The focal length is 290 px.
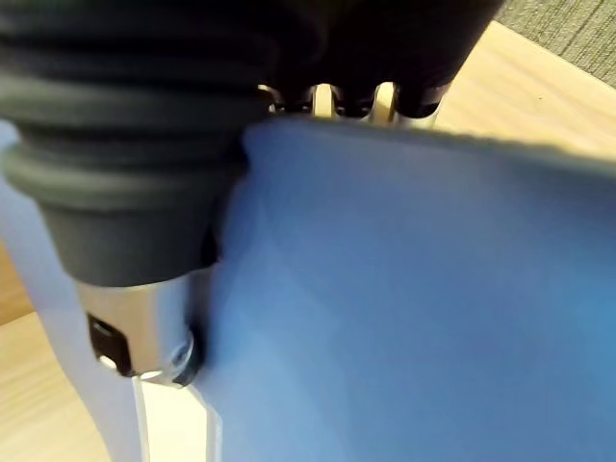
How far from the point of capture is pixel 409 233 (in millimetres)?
62

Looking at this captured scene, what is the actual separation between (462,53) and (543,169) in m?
0.06

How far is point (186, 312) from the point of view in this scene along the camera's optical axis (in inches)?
3.55

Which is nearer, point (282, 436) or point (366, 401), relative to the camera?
point (366, 401)

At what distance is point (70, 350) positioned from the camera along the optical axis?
173mm

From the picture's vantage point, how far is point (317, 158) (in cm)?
6.7

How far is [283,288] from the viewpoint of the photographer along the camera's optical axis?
81mm

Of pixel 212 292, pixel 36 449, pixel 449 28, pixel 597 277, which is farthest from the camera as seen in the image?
pixel 36 449

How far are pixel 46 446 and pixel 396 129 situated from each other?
1.381ft

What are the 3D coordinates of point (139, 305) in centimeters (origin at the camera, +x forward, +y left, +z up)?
(7.4, 4.1, -1.6)

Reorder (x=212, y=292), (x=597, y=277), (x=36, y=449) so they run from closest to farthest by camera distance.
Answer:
(x=597, y=277), (x=212, y=292), (x=36, y=449)

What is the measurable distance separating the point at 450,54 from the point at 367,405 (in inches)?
3.96

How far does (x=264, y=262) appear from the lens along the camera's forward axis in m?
0.08

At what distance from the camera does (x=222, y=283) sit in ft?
0.30

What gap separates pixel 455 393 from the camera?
0.06 metres

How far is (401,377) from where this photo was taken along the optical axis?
0.07m

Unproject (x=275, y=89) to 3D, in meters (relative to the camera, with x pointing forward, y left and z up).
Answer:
(0.090, 0.008, 0.048)

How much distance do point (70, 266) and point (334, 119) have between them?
72 mm

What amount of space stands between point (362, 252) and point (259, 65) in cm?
4.7

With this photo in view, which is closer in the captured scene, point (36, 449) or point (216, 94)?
point (216, 94)

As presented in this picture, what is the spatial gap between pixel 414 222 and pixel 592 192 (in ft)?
0.09

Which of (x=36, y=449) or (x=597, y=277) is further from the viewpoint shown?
(x=36, y=449)

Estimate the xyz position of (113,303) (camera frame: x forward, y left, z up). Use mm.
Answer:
(75, 49, -16)
